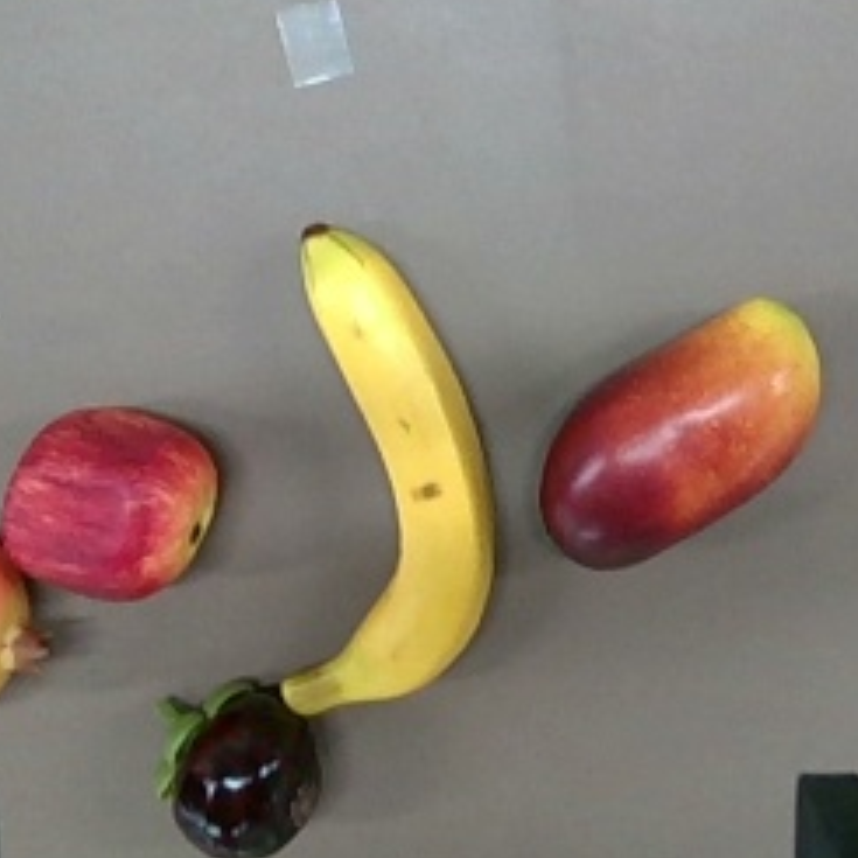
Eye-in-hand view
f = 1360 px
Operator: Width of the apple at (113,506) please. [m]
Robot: 0.071 meters.
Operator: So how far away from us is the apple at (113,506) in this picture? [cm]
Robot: 48.2 centimeters.
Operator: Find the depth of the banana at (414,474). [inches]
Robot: 19.9 inches.
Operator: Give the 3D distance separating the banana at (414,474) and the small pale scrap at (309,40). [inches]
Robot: 6.7 inches.
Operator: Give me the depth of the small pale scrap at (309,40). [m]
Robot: 0.522 meters.
